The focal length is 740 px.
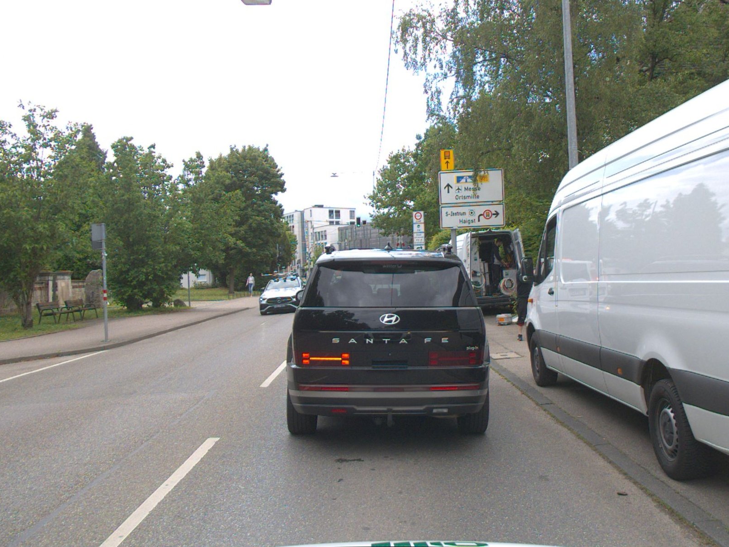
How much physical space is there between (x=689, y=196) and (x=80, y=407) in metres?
7.43

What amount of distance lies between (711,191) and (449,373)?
8.06ft

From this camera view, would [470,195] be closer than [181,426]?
No

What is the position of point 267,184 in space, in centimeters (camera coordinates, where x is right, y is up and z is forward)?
(-780, 681, 5969)

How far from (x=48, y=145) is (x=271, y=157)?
133ft

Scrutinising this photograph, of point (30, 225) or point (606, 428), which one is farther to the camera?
point (30, 225)

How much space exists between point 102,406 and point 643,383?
249 inches

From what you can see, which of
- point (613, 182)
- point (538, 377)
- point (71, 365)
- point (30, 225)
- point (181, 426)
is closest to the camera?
point (613, 182)

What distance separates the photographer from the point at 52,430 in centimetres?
759

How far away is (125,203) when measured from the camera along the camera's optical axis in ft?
104

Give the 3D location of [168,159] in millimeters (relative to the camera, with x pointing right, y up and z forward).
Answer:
(-8683, 4789, 32875)

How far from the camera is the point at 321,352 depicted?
6060 mm

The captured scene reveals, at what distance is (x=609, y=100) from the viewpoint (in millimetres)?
17917

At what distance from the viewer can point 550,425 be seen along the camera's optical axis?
7.43 meters

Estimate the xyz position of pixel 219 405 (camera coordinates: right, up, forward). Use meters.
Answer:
(-1.70, -1.47, 8.71)

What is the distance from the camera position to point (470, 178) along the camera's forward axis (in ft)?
74.9

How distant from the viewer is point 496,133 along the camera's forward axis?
71.4 feet

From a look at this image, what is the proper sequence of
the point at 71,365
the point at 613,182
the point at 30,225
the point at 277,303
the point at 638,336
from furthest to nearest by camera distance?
the point at 277,303 > the point at 30,225 > the point at 71,365 > the point at 613,182 > the point at 638,336

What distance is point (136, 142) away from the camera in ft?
102

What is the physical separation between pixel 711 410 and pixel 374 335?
8.56 feet

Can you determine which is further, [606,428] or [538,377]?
[538,377]

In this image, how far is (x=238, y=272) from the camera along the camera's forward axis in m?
72.5

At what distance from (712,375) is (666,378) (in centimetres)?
120
